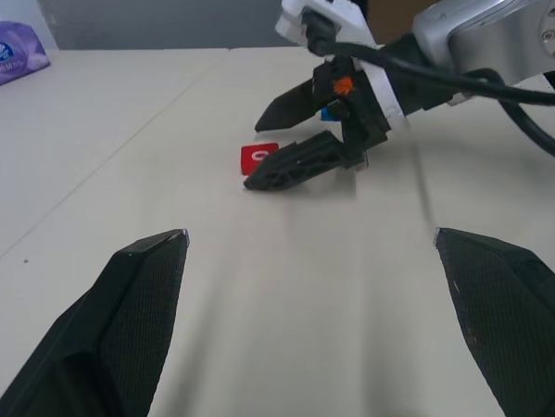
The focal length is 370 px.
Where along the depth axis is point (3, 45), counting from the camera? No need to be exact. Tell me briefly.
The camera is separated from point (3, 45) by 53 cm.
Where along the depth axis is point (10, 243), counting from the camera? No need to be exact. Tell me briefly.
The camera is separated from point (10, 243) by 25 cm.
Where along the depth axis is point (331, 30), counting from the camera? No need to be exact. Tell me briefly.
The camera is separated from point (331, 30) by 19 cm.
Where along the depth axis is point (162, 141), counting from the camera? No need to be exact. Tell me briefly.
The camera is separated from point (162, 141) by 35 cm.
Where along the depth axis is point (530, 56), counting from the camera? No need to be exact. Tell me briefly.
The camera is separated from point (530, 56) by 20 cm.
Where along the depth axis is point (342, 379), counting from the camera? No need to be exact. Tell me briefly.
The camera is separated from point (342, 379) by 16 cm.
